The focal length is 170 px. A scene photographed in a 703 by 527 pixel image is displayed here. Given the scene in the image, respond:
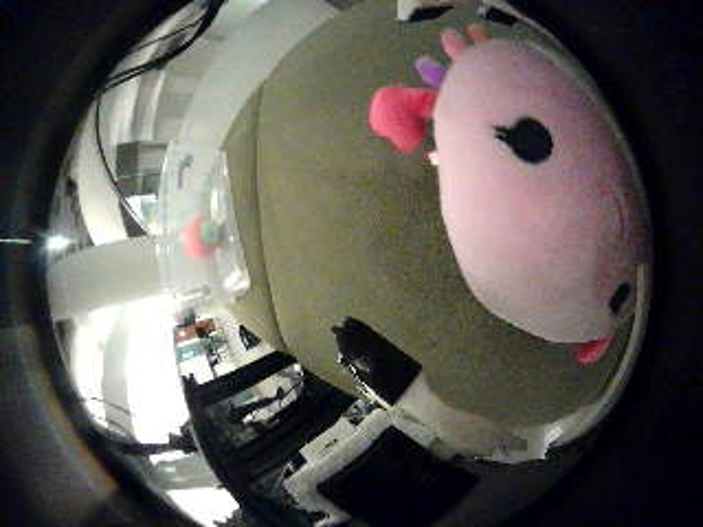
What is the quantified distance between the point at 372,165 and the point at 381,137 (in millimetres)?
28

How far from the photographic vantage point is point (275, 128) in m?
0.220

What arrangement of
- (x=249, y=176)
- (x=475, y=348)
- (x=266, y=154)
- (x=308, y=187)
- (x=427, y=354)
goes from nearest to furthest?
(x=475, y=348), (x=427, y=354), (x=308, y=187), (x=266, y=154), (x=249, y=176)

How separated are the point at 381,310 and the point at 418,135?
0.141 m

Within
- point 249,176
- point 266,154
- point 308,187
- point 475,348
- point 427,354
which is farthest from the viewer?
point 249,176

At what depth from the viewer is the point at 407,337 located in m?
0.139

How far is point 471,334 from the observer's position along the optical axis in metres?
0.104

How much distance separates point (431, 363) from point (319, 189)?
0.213 metres

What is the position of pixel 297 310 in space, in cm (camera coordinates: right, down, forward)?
(-8.0, 7.9, 24.3)

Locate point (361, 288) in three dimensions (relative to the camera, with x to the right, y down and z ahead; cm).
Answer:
(1.2, 2.9, 16.1)

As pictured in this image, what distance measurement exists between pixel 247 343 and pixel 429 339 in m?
2.327

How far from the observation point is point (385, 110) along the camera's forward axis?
6.2cm

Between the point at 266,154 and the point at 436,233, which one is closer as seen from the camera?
the point at 436,233

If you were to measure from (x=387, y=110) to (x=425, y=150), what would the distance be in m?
0.059

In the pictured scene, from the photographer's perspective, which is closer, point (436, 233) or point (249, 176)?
point (436, 233)

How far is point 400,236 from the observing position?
0.130m

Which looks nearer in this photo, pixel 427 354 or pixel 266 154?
pixel 427 354

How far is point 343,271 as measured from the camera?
17.2 cm

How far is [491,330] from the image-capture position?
0.094m

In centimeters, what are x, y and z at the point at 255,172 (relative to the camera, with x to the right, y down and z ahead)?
(-18.7, -17.5, 27.7)

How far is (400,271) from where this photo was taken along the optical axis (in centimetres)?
13.4

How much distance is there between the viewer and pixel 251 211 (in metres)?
0.299

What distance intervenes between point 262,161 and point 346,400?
1.713 feet
